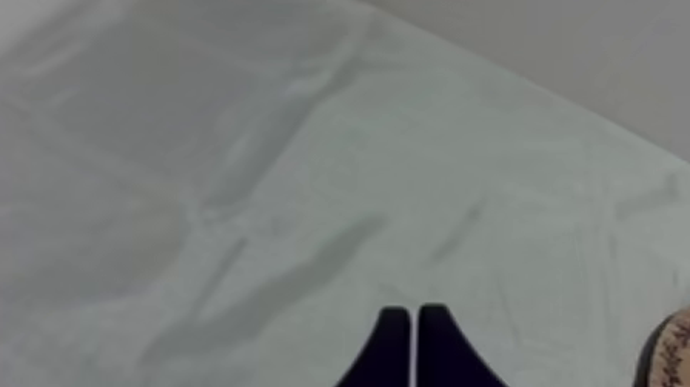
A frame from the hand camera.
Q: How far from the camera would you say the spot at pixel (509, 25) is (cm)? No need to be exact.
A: Around 63 cm.
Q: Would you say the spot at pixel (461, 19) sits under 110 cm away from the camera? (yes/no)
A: yes
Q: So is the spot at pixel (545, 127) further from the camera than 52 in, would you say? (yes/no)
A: no
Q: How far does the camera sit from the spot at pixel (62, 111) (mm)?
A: Close to 427 mm.
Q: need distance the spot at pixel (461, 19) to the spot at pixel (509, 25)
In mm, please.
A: It's about 54 mm.
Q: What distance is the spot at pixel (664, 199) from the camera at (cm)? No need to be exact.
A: I'd estimate 55 cm.
